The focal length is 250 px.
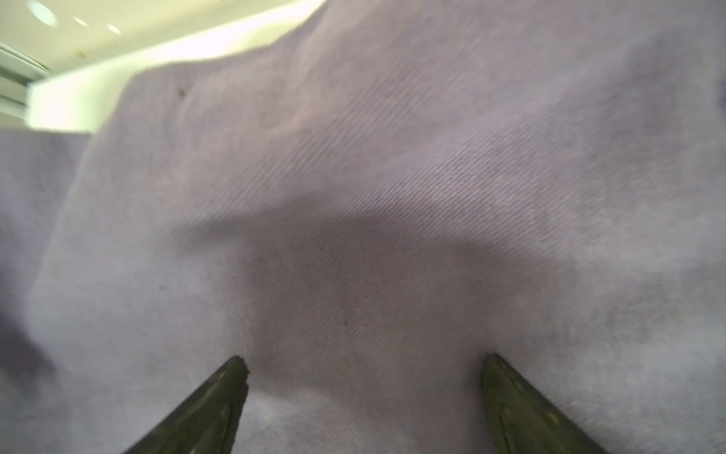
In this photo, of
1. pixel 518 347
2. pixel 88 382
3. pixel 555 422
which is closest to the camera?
pixel 555 422

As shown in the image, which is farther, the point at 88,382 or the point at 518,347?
the point at 88,382

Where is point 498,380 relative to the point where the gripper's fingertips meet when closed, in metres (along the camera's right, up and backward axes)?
(0.045, 0.002, 0.012)

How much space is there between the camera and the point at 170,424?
0.211 feet

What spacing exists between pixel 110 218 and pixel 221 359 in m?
0.07

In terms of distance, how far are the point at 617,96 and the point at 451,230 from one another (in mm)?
61

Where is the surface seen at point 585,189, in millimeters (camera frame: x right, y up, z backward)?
(71, 10, -81)

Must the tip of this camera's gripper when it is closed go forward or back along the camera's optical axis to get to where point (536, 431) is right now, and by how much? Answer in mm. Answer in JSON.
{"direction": "back", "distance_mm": 29}

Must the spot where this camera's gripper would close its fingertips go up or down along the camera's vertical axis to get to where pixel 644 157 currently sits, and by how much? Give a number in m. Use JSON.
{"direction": "up", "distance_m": 0.069}

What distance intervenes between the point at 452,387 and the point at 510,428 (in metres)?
0.02

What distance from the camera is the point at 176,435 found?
62 mm

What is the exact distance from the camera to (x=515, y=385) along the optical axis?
77 millimetres

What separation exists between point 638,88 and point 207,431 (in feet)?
0.52

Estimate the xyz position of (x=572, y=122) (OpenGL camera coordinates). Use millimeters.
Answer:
(65, 29, -79)

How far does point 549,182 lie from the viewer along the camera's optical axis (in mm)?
81

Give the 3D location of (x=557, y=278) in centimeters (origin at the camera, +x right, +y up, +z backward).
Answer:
(6.7, -1.8, -8.7)

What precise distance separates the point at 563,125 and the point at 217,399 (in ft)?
0.43

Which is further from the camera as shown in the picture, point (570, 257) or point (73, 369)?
point (73, 369)

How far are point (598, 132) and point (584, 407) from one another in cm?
8.5

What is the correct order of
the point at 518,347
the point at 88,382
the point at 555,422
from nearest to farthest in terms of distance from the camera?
the point at 555,422
the point at 518,347
the point at 88,382

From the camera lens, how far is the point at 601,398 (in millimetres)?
84

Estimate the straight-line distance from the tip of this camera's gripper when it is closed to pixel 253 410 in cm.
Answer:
4.8

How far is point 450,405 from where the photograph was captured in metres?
0.09

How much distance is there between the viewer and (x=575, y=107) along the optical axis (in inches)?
3.06

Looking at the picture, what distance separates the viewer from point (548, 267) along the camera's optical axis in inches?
3.40

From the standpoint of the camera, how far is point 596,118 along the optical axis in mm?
78

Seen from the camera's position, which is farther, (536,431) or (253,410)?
(253,410)
